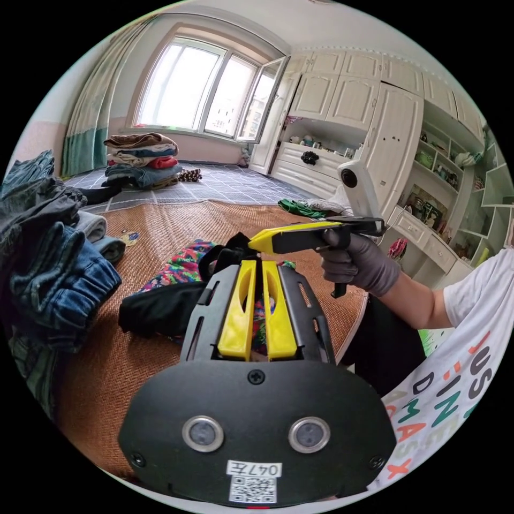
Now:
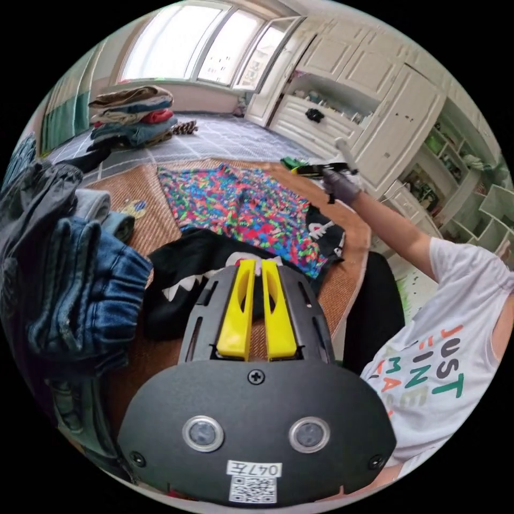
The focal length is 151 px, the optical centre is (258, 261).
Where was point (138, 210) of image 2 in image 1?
[131, 240]
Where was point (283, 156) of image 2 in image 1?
[281, 198]
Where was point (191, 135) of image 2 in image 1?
[196, 182]
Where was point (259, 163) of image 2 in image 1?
[256, 206]
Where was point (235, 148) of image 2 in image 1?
[235, 193]
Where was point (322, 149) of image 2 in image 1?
[321, 189]
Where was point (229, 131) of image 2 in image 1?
[232, 180]
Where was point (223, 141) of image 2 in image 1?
[225, 188]
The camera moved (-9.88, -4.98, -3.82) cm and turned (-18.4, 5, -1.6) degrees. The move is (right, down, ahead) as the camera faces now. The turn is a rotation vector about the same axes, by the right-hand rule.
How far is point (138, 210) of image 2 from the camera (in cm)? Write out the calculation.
In image 1: (131, 240)
Lens distortion: too large to triangulate
Depth ~ 36.6 cm
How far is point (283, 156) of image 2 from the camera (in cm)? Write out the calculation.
In image 1: (281, 198)
Lens distortion: too large to triangulate
Depth ~ 142.4 cm
